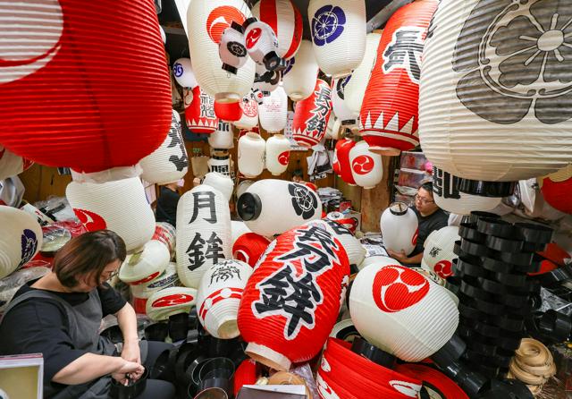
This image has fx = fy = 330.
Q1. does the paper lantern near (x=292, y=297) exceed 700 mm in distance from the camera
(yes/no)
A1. Yes.

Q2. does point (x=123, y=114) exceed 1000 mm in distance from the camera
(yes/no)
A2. No.

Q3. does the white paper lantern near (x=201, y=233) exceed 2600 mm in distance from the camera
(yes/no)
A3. No.

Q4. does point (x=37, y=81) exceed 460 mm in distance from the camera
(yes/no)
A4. Yes.

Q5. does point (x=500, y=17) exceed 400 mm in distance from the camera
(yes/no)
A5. Yes.

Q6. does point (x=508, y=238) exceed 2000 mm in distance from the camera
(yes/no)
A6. No.

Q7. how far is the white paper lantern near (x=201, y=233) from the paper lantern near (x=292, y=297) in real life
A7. About 910 mm.

